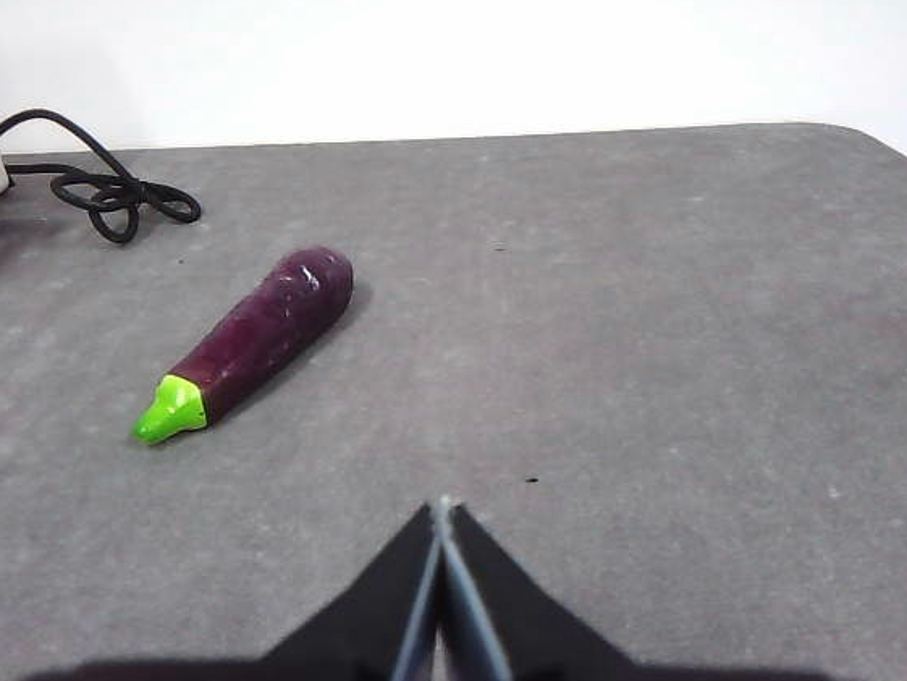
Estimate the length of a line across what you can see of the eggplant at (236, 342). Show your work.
Physical span ≈ 3.7 cm
Edges: (217, 323), (270, 377)
Span in the image = √((270 − 217)² + (377 − 323)²) = 76 px
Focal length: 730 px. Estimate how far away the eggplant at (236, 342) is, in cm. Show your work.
Depth = focal length × physical span ÷ span in the image = 730 × 3.7 ÷ 76 = 35.5 cm
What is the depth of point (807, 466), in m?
0.314
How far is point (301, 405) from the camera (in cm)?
36.3
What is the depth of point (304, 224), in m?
0.565
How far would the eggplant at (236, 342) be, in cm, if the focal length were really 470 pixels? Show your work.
Depth = focal length × physical span ÷ span in the image = 470 × 3.7 ÷ 76 = 22.9 cm
